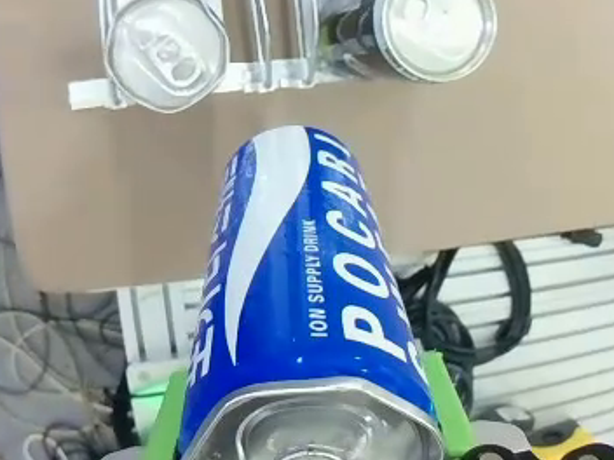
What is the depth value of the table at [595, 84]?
It's roughly 44.4 centimetres from the lens.
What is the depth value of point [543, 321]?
It's roughly 65.3 centimetres from the lens.
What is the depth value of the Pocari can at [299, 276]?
It's roughly 13.4 centimetres from the lens.
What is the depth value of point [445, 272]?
It's roughly 56.7 centimetres from the lens.
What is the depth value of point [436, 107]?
It's roughly 42.5 centimetres from the lens.
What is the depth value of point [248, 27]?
It's roughly 38.5 centimetres from the lens.
